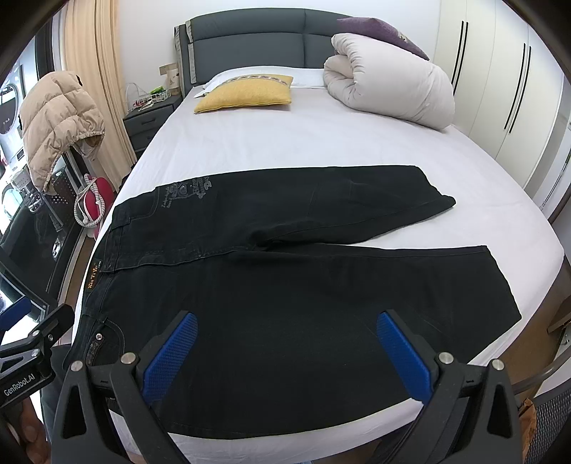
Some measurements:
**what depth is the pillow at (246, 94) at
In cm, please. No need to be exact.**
75 centimeters or so.

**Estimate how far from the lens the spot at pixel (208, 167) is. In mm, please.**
487 millimeters or so.

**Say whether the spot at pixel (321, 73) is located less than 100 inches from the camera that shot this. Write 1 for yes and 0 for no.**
1

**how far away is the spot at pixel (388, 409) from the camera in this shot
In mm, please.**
Depth: 183 millimeters.

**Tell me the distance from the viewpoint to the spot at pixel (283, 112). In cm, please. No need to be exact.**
Around 75 centimeters.

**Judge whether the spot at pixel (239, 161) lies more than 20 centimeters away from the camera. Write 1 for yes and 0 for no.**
1

